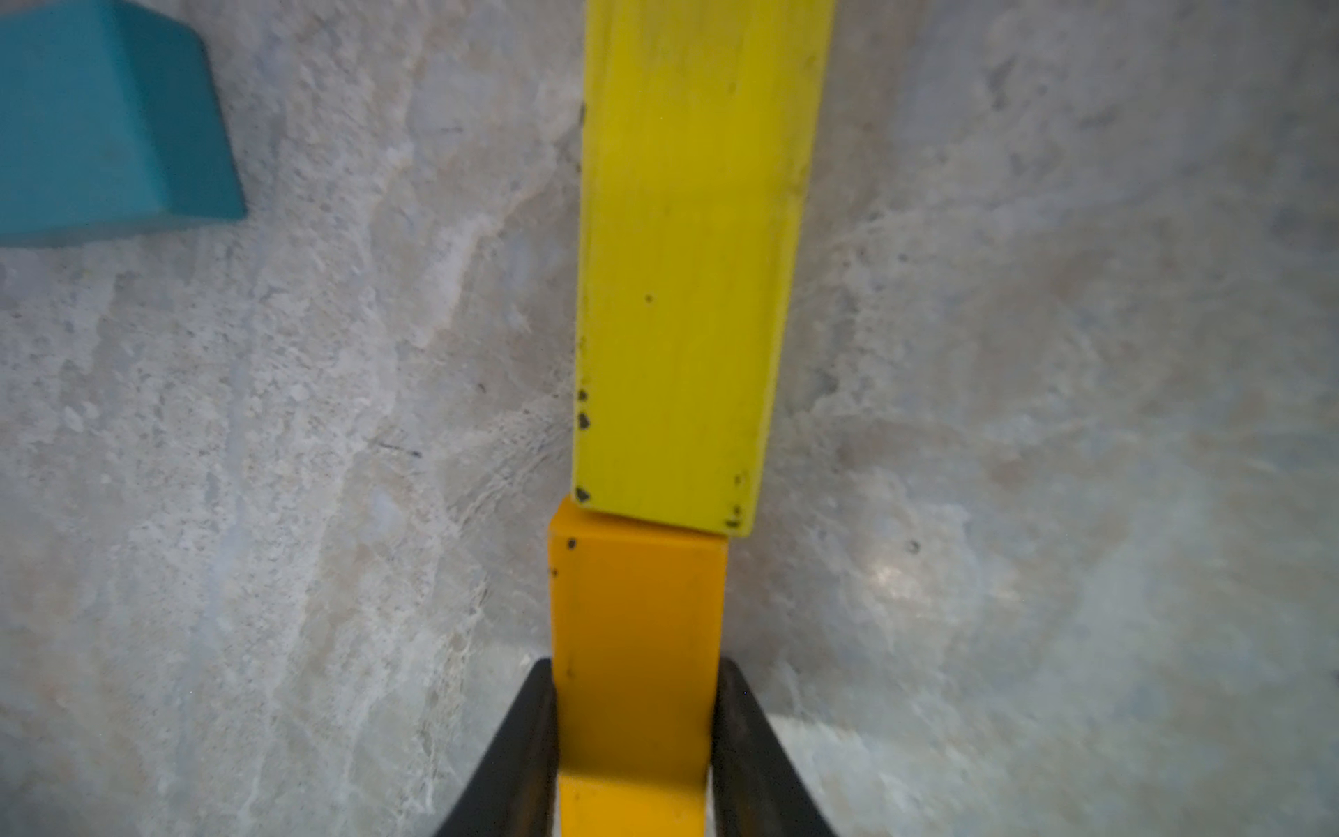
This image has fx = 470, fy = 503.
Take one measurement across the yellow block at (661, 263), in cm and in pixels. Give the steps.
Physical size ~ 2.9 cm
Edge pixels: (580, 261), (792, 267)
Size in the image = sqrt((792 - 580)**2 + (267 - 261)**2) = 212 px
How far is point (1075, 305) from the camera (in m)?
0.067
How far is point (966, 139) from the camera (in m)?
0.065
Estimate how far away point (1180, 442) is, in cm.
6.9
